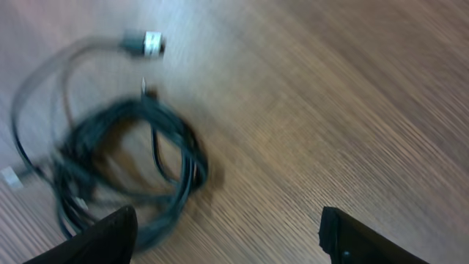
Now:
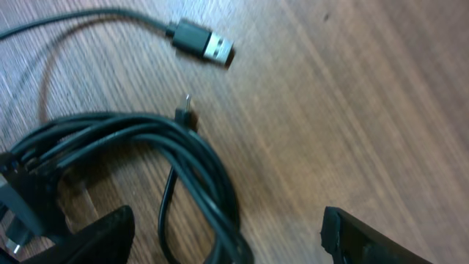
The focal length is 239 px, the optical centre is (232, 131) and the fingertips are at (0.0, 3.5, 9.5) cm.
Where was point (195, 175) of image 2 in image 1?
[164, 126]
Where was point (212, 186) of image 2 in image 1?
[173, 125]
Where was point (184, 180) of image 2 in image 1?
[160, 130]
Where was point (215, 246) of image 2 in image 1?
[182, 157]
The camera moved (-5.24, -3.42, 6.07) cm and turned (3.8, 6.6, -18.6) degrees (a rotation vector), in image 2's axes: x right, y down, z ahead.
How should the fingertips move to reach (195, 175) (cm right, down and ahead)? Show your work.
Match in image 1: (164, 126)
Lens distortion: small
Corrected for the turn = (164, 126) rotated by (-3.8, -6.6, 18.6) degrees = (137, 115)
Disparity in y = 115 − 175 = -60 px
Pixels from centre = 115 − 131 = -16 px
Depth = (focal length × move down − pixels from centre × move ahead) / disparity = (239 × (-3.42) − (-16) × 6.07) / (-60) = (-817.38 − (-97.12)) / (-60) = -720.26 / (-60) = 12.0 cm
Right of the camera = (x − centre x) × depth / focal length = (195 − 232) × 12.0 / 239 = -1.9 cm
Down from the camera = (y − centre y) × depth / focal length = (175 − 131) × 12.0 / 239 = 2.2 cm
Offset = (right, down, depth) − fingertips = (-1.9, 2.2, 12.0) − (0.0, 3.5, 9.5) = (-1.9, -1.3, 2.5) cm
Would the fingertips close on that exact spot? no
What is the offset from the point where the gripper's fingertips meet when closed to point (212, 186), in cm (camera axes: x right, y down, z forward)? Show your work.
Match in image 1: (173, 125)
Lens distortion: small
Corrected for the turn = (173, 125) rotated by (-3.8, -6.6, 18.6) degrees = (146, 117)
Disparity in y = 117 − 186 = -69 px
Pixels from centre = 117 − 131 = -14 px
Depth = (focal length × move down − pixels from centre × move ahead) / disparity = (239 × (-3.42) − (-14) × 6.07) / (-69) = (-817.38 − (-84.98)) / (-69) = -732.4 / (-69) = 10.6 cm
Right of the camera = (x − centre x) × depth / focal length = (212 − 232) × 10.6 / 239 = -0.9 cm
Down from the camera = (y − centre y) × depth / focal length = (186 − 131) × 10.6 / 239 = 2.4 cm
Offset = (right, down, depth) − fingertips = (-0.9, 2.4, 10.6) − (0.0, 3.5, 9.5) = (-0.9, -1.1, 1.1) cm
Would the fingertips close on that exact spot? maybe
